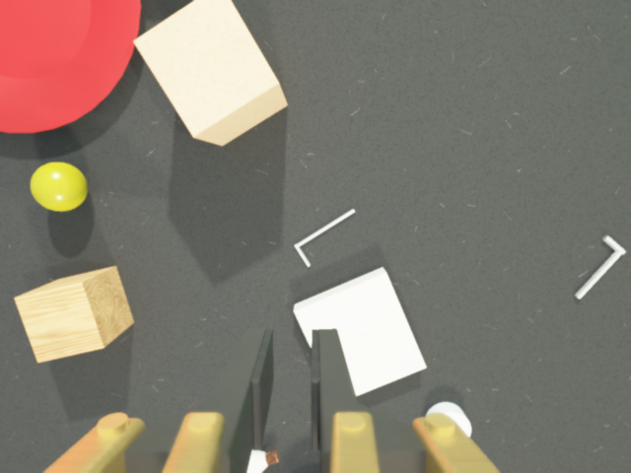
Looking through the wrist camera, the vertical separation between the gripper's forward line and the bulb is 23.2 cm down.
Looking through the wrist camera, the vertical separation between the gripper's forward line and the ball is 4.1 cm up.
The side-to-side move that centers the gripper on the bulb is 4.5 cm left.
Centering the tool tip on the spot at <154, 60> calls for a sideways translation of 10.2 cm left.
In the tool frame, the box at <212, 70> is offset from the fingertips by 6.3 cm left, 12.1 cm up and 17.9 cm forward.
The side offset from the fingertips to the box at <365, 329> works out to 5.5 cm right.
